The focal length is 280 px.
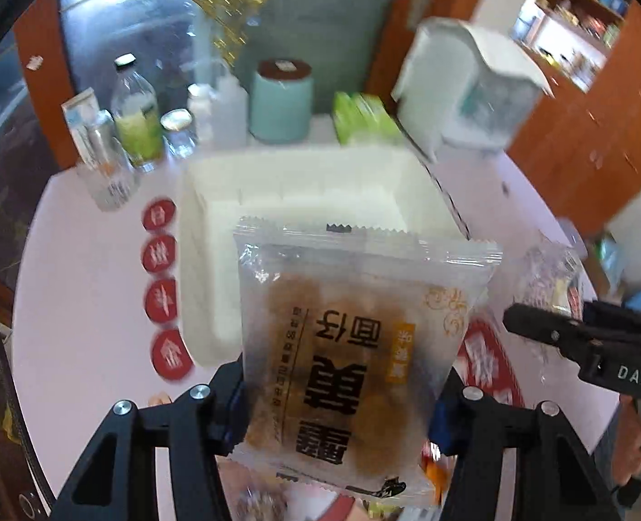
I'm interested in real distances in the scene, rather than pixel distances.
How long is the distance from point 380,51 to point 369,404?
24.29 inches

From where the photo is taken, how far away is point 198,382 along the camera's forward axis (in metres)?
0.263

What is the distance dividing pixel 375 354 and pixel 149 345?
301 millimetres

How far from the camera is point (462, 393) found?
71 millimetres

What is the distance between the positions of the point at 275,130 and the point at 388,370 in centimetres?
45.8

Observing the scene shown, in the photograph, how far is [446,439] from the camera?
6.2cm

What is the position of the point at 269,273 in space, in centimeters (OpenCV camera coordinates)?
(-1.5, 0.4, 7.9)

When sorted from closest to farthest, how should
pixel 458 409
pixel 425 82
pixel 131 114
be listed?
pixel 458 409 → pixel 131 114 → pixel 425 82

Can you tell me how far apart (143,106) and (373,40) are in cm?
45.3

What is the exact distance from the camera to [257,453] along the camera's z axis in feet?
0.271

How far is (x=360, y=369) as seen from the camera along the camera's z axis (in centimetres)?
7.4

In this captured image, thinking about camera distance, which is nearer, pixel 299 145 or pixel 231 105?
pixel 231 105

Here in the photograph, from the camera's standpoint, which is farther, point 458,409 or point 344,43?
point 344,43

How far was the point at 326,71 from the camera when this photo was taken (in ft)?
1.589

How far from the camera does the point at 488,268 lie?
0.068 metres

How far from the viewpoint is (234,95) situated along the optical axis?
0.365m

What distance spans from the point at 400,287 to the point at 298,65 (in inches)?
17.96

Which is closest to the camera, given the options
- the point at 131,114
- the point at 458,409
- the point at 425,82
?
the point at 458,409

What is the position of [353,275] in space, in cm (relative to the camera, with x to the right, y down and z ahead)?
(0.9, 0.4, 7.5)

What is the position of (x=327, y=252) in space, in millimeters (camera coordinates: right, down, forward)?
(2, -2, 76)

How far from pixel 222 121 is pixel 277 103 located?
0.305 feet

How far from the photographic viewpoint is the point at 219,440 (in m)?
0.061

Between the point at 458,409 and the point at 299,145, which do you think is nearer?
the point at 458,409
